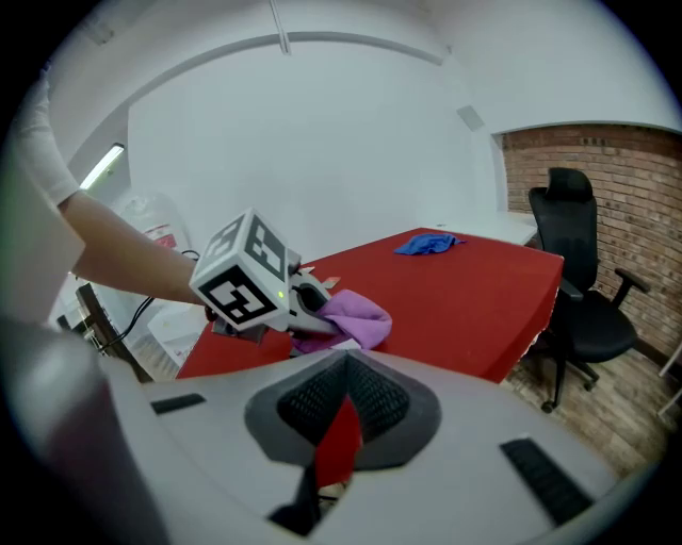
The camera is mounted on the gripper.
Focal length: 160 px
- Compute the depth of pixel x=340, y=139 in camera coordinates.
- 0.735 metres
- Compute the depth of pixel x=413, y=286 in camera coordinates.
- 0.423 metres
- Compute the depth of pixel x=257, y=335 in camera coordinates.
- 0.152 metres
